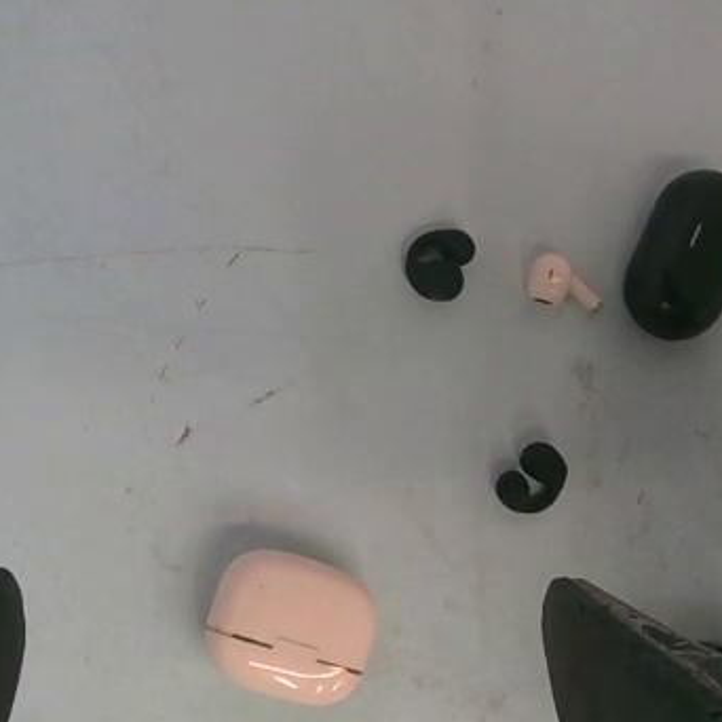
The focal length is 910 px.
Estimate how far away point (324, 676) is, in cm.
28.5
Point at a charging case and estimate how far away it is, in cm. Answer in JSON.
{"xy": [292, 615], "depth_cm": 28.2}
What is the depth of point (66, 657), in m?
0.288
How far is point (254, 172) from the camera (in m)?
0.311
